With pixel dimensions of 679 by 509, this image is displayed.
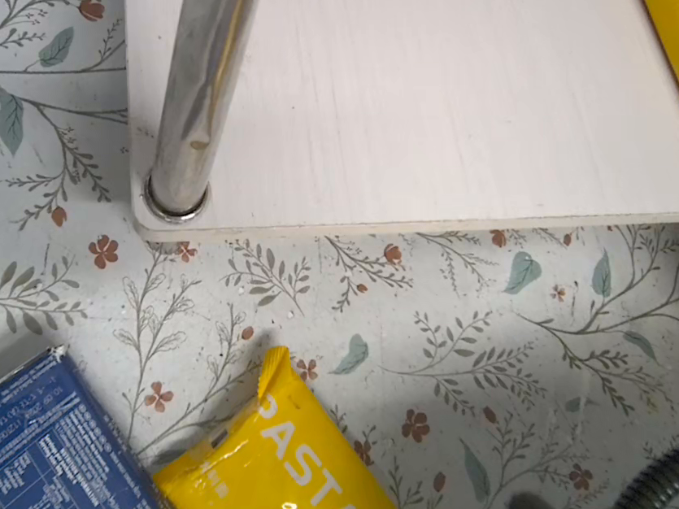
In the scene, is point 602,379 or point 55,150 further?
point 602,379

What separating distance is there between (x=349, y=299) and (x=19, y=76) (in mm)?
232

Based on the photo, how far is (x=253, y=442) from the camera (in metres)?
0.269

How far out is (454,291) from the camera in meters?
0.364

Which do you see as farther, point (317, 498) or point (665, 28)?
point (665, 28)

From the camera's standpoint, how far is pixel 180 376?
0.942ft

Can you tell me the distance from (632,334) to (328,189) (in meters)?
0.244

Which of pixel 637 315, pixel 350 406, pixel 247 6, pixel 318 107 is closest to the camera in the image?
pixel 247 6

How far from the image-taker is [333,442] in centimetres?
28.4

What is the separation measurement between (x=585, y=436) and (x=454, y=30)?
239mm

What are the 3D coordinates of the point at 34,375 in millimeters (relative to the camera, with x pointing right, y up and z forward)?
(-139, -52, 232)

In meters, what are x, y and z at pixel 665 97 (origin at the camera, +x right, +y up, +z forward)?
(0.195, 0.093, 0.380)

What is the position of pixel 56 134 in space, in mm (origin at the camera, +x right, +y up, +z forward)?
(-165, 65, 291)

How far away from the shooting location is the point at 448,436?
33.8 centimetres

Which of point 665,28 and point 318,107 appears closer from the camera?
point 318,107

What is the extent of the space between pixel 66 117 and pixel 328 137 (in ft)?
0.508

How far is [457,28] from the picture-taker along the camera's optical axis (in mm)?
333

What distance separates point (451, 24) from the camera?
332mm

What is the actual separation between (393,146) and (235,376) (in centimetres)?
14.3

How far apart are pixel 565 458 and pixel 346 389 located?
5.42 inches

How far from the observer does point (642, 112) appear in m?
0.368

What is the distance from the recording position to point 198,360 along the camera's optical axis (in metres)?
0.293

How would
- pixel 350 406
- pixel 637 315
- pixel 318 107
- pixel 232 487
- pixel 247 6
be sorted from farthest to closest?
pixel 637 315 > pixel 350 406 > pixel 318 107 > pixel 232 487 > pixel 247 6
